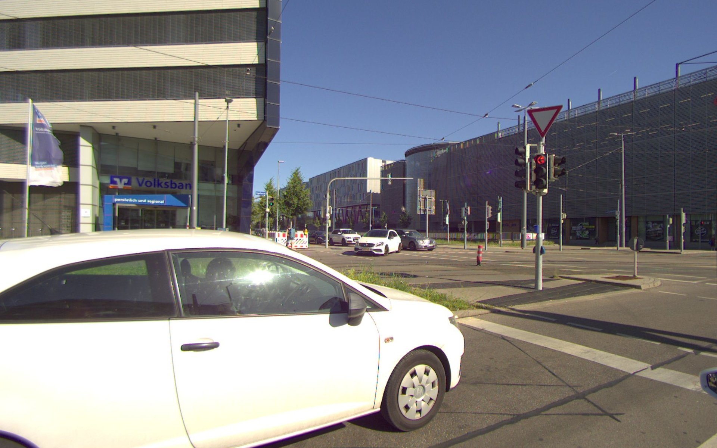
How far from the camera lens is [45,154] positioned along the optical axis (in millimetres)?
17843

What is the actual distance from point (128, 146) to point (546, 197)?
221 feet

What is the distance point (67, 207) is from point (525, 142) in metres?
33.6

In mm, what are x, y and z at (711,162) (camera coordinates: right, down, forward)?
(46517, -8171, 48851)

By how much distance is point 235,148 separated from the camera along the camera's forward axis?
33807 millimetres

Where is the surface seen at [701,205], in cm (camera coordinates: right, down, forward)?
(4599, -270, 4975)

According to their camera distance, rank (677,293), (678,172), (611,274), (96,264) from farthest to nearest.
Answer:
(678,172) > (611,274) > (677,293) > (96,264)

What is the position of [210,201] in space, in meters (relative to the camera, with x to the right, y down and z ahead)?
(-15.20, -2.45, 37.10)

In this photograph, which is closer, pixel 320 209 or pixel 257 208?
pixel 320 209

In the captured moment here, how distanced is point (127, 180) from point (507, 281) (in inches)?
1203

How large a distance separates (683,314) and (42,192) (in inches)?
1517

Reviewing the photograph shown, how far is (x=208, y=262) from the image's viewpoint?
2.30m

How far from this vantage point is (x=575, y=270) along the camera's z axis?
1247cm

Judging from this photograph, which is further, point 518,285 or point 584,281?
point 584,281

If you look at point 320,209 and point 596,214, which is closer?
point 320,209

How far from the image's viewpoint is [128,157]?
29978 mm

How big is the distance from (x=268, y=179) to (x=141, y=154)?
1610 centimetres

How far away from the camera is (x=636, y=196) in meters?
56.4

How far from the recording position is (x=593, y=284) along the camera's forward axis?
9.49 metres

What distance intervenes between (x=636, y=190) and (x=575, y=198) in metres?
9.77

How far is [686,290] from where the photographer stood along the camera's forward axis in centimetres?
894

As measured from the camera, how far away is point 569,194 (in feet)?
217

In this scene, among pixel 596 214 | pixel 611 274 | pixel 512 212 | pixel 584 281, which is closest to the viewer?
pixel 584 281
